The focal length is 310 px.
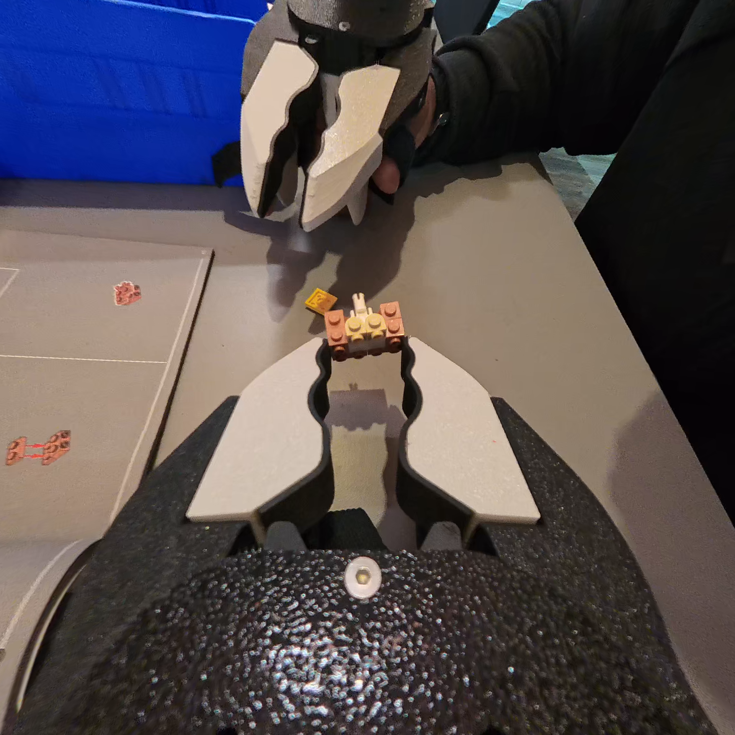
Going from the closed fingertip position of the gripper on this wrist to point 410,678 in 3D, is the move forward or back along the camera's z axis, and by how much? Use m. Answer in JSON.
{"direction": "back", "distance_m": 0.103}

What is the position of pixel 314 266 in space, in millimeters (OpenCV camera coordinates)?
(-39, -75, 228)

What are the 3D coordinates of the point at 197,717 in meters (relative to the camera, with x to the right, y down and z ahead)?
(-0.020, 0.041, 0.036)

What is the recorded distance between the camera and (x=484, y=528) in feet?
0.20

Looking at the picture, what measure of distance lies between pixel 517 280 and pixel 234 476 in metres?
0.26

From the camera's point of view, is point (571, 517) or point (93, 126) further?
point (93, 126)

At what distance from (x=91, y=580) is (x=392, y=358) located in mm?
165

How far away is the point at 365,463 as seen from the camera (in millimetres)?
163

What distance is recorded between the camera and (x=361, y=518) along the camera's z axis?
0.15 meters

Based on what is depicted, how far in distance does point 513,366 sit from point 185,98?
27.7 cm

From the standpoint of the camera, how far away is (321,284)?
8.69 inches

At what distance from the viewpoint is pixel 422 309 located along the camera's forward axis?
22.4 cm

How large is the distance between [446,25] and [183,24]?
3.262 ft

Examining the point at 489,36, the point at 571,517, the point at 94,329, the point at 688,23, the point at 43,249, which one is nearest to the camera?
the point at 571,517

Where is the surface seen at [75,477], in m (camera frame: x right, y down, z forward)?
(-0.129, 0.049, 0.136)

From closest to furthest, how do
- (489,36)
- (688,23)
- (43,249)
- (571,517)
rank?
1. (571,517)
2. (43,249)
3. (688,23)
4. (489,36)

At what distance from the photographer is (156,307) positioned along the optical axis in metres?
0.19

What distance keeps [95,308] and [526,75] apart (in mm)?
399

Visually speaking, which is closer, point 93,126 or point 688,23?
point 93,126

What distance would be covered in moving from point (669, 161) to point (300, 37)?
26.5 cm

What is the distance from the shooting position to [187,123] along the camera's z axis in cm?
21.0

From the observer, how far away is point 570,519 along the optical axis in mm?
61

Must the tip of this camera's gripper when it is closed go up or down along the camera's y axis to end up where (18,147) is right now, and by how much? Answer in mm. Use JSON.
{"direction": "up", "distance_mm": 136}

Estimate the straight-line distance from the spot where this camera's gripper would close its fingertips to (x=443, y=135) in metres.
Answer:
0.26

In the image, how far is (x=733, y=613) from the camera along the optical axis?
0.15m

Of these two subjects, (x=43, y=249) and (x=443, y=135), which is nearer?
(x=43, y=249)

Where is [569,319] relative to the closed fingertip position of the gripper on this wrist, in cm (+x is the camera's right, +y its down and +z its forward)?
(16.0, -2.7, 9.9)
